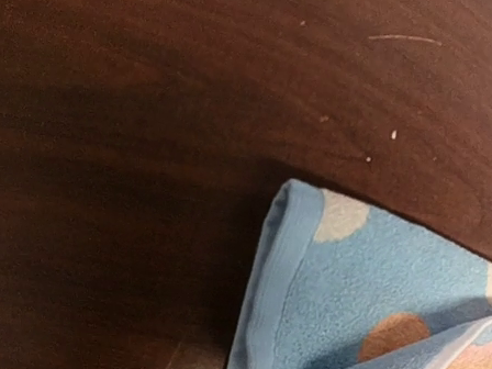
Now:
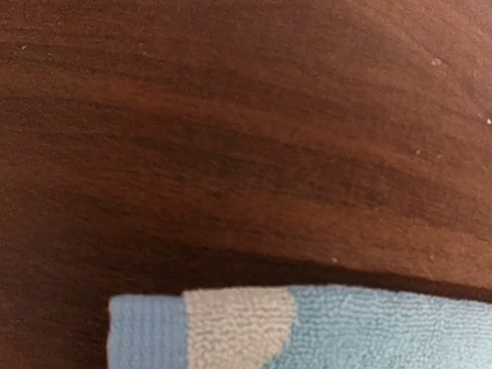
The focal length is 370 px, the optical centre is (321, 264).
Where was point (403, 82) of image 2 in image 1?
[294, 138]
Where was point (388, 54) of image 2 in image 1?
[284, 117]
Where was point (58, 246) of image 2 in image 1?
[69, 251]
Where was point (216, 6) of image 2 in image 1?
[164, 93]
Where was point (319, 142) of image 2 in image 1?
[229, 185]
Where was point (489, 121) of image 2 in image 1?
[368, 158]
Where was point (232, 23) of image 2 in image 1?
[174, 106]
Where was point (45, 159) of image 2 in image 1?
[59, 198]
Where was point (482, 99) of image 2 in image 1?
[363, 142]
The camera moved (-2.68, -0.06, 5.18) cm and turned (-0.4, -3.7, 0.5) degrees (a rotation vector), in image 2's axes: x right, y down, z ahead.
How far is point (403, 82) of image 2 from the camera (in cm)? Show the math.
Match in image 1: (294, 138)
Lens distortion: too large to triangulate
Depth ≈ 10.0 cm
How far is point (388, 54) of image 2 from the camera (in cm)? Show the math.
Match in image 1: (284, 117)
Lens distortion: too large to triangulate
Depth ≈ 9.7 cm
